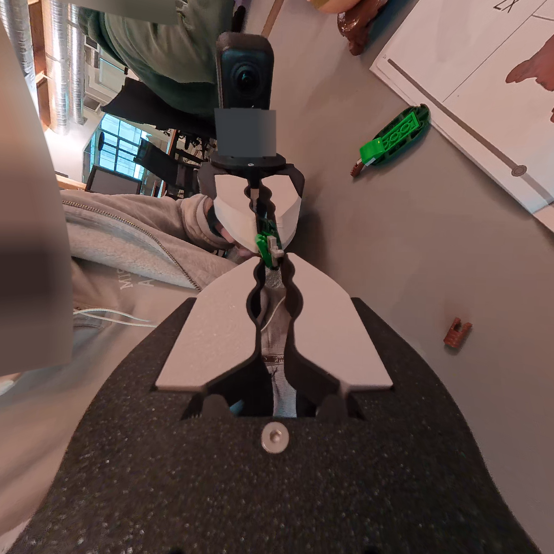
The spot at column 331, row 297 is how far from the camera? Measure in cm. 9.5 cm
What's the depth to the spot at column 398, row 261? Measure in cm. 15.8 cm
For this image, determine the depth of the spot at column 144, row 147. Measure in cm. 221.7 cm
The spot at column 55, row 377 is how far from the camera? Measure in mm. 197 mm
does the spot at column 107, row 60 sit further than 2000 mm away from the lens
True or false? True
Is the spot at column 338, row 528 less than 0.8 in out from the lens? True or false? False
